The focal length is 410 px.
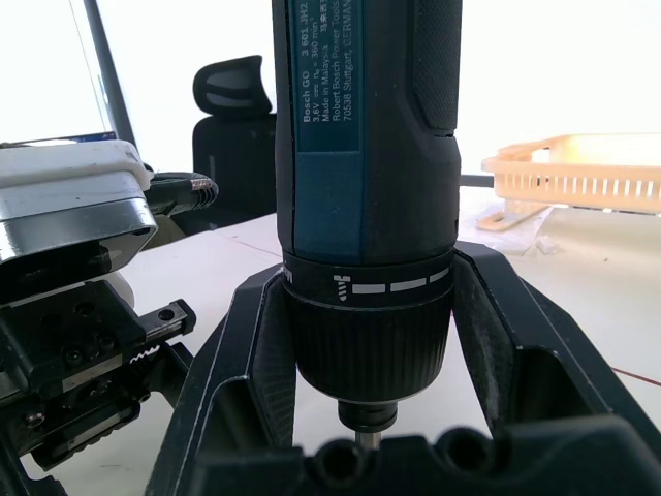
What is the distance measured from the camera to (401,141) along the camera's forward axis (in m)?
0.068

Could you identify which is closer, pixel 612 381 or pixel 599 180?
pixel 612 381

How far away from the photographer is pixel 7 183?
0.085m

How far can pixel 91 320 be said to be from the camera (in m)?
0.118

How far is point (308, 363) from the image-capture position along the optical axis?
0.087m

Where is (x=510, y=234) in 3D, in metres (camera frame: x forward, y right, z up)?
(0.441, 0.197, 0.012)

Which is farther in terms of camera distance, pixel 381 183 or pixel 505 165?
pixel 505 165

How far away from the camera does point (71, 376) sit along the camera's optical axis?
4.32 inches

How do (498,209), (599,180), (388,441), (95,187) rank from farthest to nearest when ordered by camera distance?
(498,209)
(599,180)
(95,187)
(388,441)

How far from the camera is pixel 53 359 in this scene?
0.107 m

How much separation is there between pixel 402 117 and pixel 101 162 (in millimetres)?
75

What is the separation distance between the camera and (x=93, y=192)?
0.313 ft

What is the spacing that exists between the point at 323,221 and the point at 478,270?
3.1 centimetres

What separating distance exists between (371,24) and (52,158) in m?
0.078

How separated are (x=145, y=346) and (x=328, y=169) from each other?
0.096 m

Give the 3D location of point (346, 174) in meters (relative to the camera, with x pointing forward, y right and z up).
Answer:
(0.070, 0.003, 0.012)

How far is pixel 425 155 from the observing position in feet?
0.230

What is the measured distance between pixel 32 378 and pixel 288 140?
9.2cm

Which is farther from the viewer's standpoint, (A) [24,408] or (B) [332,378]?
(A) [24,408]

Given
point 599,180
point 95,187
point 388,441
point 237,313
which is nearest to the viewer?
point 388,441

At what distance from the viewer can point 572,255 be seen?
1.233 feet

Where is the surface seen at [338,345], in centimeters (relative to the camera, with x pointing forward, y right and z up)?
(8.0, 0.2, -2.0)
